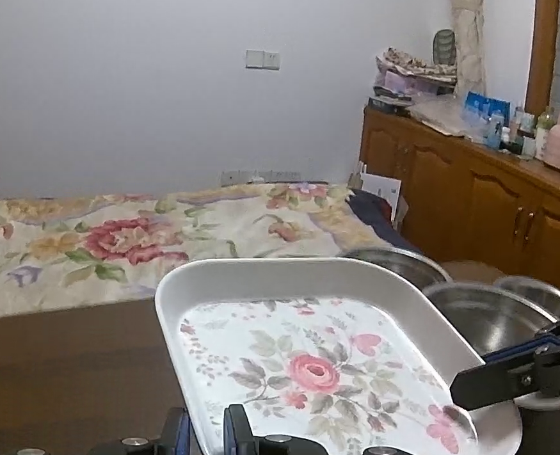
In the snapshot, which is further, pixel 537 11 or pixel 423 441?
pixel 537 11

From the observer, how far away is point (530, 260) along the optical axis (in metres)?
1.548

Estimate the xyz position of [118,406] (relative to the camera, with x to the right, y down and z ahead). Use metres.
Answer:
(-0.119, 0.132, 0.324)

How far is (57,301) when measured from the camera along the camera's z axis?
35.44 inches

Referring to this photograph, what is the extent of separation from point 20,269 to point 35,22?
4.398 feet

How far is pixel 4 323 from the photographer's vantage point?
15.74 inches

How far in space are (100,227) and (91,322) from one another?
919 millimetres

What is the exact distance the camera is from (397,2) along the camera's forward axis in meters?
2.358

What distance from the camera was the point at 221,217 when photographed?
142.6cm

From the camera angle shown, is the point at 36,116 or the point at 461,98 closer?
the point at 36,116

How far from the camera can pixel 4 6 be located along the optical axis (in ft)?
5.456

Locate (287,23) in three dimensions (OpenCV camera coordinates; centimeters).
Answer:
(6.4, -100.8, 220.3)

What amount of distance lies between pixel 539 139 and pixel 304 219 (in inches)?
44.89

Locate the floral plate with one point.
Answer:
(308, 370)

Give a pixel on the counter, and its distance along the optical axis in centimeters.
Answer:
[53, 370], 35.0 centimeters

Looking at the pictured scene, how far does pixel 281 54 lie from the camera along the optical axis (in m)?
2.252

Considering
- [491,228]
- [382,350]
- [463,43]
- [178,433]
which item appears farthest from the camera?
[463,43]

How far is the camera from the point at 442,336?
238 mm

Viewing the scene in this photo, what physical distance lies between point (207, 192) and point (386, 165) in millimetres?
1170
